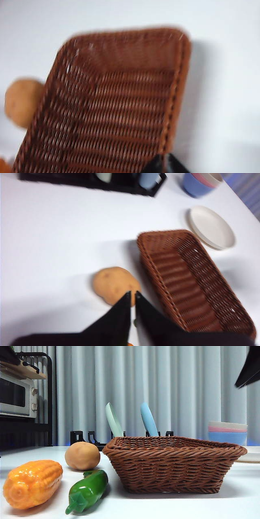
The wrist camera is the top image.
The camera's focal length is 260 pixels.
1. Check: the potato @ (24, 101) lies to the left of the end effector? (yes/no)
yes
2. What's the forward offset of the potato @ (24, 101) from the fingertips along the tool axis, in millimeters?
approx. 214 millimetres
